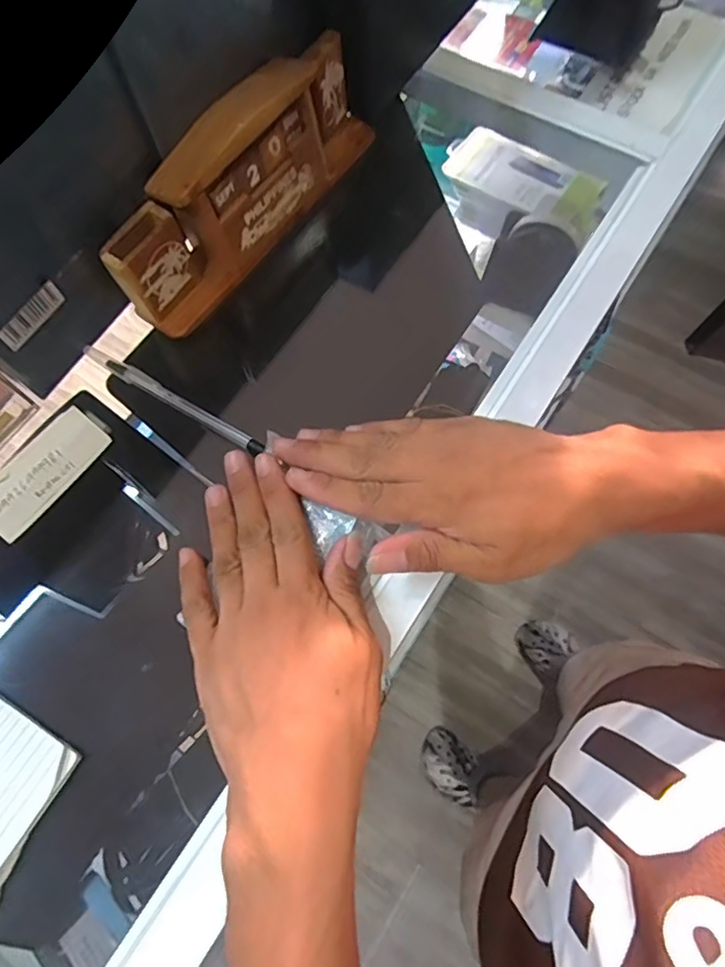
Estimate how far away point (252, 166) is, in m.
0.374
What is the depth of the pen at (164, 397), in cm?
38.1
